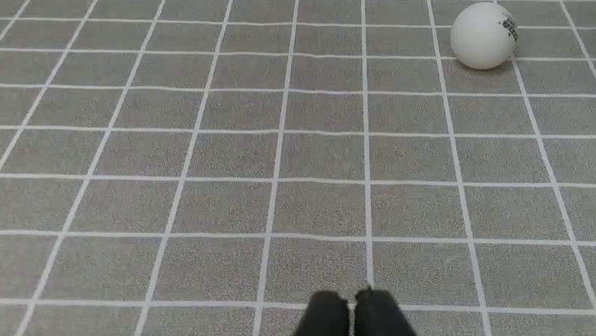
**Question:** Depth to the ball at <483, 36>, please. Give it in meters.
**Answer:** ~0.405 m

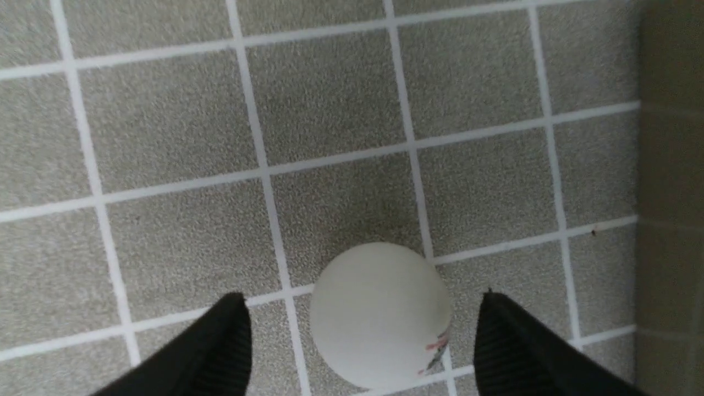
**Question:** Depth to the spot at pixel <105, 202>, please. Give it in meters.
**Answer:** ~0.150 m

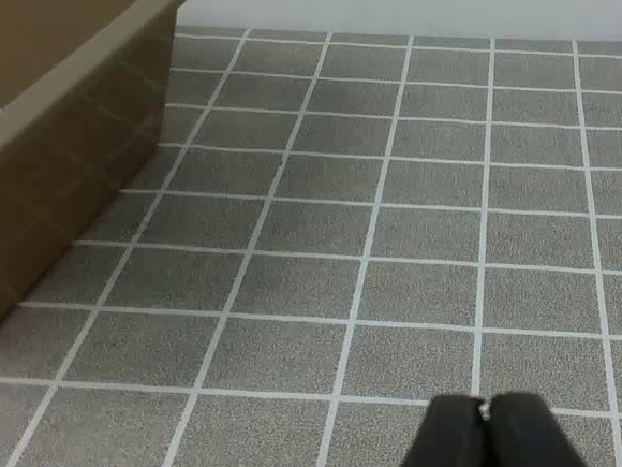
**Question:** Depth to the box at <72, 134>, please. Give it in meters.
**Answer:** ~0.364 m

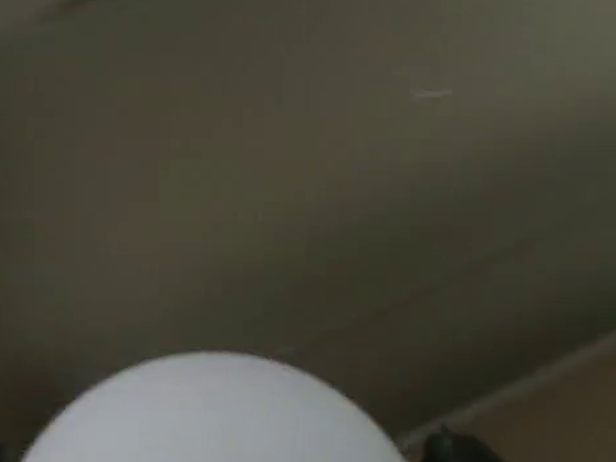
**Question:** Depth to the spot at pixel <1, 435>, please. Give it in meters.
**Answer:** ~0.268 m

